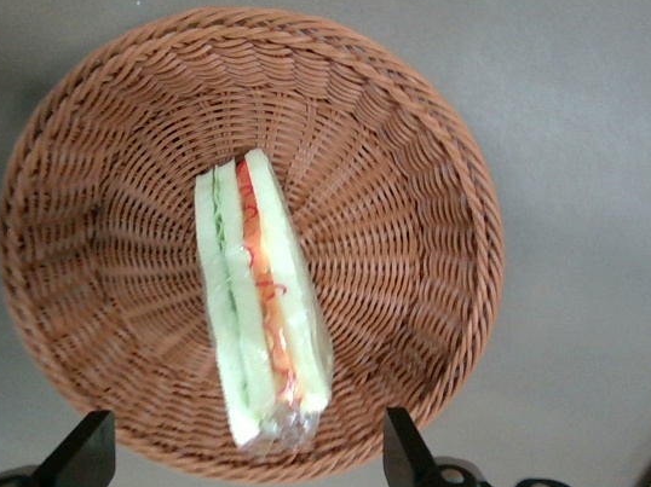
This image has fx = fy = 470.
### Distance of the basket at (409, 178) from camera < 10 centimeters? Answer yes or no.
no

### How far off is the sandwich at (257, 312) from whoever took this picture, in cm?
23.0

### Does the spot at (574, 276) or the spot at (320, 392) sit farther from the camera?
spot at (574, 276)

